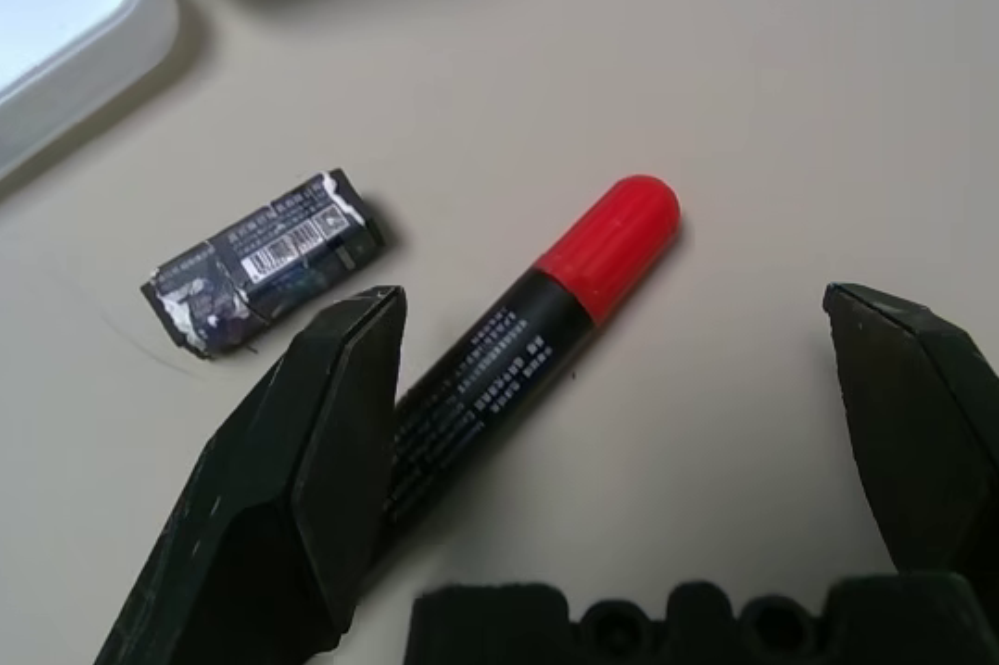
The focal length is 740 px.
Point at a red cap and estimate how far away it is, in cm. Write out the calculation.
Position in the image: (614, 250)
Opposite edges: (587, 211), (647, 271)
Apparent span = √((647 - 587)² + (271 - 211)²) = 85 px
Actual span ≈ 1.7 cm
Distance from the camera = focal length × actual span / apparent span = 740 × 1.7 / 85 = 14.8 cm
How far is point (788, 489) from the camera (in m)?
0.14
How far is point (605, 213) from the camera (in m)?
0.15
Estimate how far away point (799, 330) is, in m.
0.15
